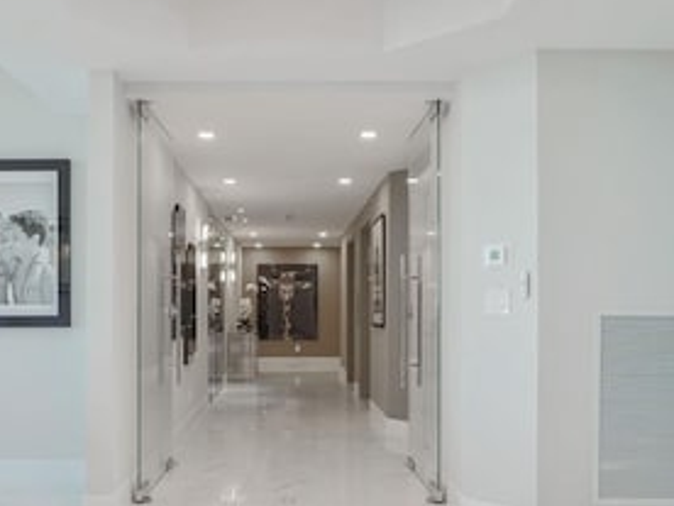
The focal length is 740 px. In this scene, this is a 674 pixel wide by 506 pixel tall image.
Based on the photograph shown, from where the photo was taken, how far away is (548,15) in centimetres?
355

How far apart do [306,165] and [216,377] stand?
455 cm

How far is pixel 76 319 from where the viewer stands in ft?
16.7

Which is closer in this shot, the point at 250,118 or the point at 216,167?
the point at 250,118

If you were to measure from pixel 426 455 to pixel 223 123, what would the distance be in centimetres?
271

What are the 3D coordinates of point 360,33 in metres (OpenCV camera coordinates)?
(0.11, -1.10, 3.93)

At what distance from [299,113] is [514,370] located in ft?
7.16

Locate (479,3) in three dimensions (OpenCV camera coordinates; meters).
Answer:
(0.64, -1.12, 3.59)

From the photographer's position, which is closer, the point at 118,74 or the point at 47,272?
the point at 118,74

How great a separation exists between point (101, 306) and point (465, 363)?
6.80ft

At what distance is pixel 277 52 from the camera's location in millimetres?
3973

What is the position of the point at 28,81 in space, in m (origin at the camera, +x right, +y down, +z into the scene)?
(-1.89, -1.03, 4.52)

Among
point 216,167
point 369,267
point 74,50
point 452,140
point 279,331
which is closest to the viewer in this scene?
point 74,50

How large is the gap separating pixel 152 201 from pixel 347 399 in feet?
17.1

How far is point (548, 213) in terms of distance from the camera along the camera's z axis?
3.96m

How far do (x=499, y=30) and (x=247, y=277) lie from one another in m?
11.8

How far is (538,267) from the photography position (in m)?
3.92

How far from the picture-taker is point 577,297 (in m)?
3.93

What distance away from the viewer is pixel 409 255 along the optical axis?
579 centimetres

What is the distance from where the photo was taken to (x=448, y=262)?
4553mm

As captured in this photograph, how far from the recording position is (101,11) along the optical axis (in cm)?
354

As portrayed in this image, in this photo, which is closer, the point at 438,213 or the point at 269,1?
the point at 269,1

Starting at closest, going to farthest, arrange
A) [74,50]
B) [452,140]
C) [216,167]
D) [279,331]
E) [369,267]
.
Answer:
[74,50], [452,140], [216,167], [369,267], [279,331]
